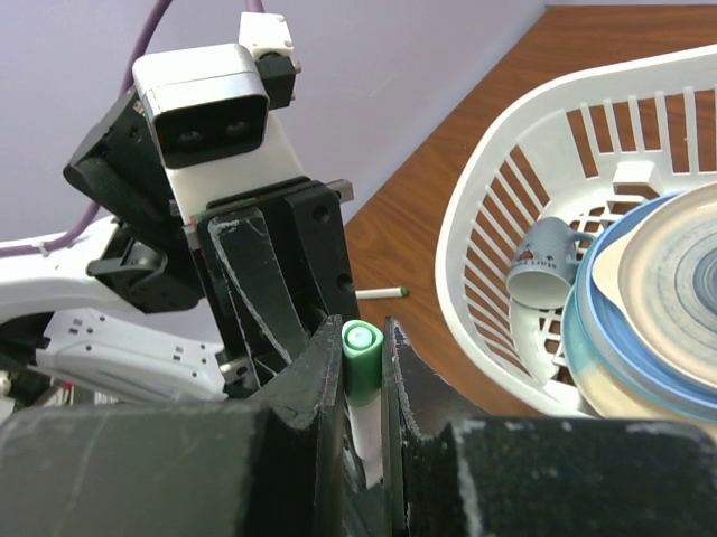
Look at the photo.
**how far between the point at (373, 196) and the point at (186, 63)
[mm] No need to be exact.**
about 665mm

**The point at (146, 368) — depth in mm? No need to be exact.**
about 467mm

**I'd like the distance from the camera to the point at (374, 194). [mm] No need to be exact.**
about 811mm

**Can you tell me whether the point at (211, 141) or the point at (226, 350) is closer to the camera?**
the point at (211, 141)

**Can you tell me which is farther away, the point at (186, 63) or the point at (615, 141)?**
the point at (615, 141)

